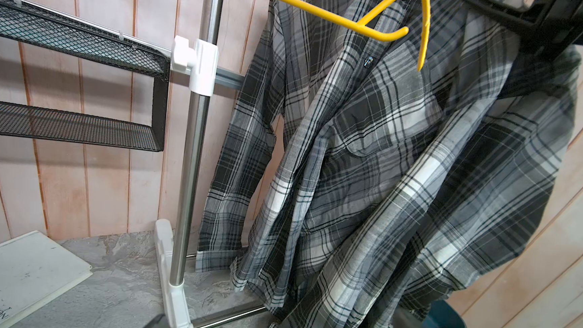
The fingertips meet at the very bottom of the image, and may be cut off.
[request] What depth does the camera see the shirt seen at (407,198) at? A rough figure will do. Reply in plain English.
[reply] About 257 mm from the camera.
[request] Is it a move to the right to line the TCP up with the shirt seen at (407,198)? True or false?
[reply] true
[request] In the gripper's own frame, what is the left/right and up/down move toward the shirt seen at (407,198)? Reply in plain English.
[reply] Move the gripper 143 mm to the right and 33 mm down.
